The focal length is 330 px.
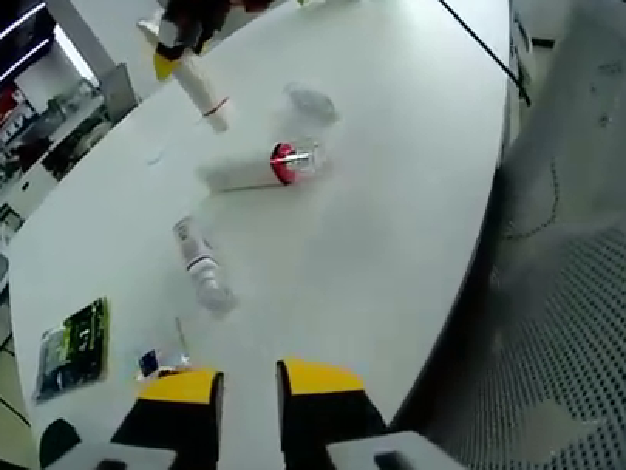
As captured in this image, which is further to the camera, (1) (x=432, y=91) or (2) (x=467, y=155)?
(1) (x=432, y=91)

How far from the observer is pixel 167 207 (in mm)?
443

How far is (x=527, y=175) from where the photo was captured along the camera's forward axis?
24.8 cm

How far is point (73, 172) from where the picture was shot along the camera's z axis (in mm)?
862

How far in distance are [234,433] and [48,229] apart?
74.8cm

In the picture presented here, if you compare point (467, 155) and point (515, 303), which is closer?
point (515, 303)

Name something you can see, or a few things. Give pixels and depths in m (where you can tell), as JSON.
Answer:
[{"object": "small clear jar", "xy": [308, 102]}, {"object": "clear bottle", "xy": [204, 263]}, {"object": "white table", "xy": [370, 152], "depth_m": 0.358}, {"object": "red collar", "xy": [286, 164], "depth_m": 0.352}]

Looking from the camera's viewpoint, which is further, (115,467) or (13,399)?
(13,399)

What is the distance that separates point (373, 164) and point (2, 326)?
272.6cm

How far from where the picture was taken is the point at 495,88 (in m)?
0.35

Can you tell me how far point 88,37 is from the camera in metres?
1.98

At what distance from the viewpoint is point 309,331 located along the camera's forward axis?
0.25m

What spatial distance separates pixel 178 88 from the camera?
93.1 cm

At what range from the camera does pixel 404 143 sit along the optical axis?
34.6cm

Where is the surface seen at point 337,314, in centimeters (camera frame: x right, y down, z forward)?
(2.0, 6.1, 24.8)

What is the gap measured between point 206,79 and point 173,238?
0.21m

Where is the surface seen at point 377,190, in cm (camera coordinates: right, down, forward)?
(6.5, -4.2, 31.6)

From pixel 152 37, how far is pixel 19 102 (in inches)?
218.87
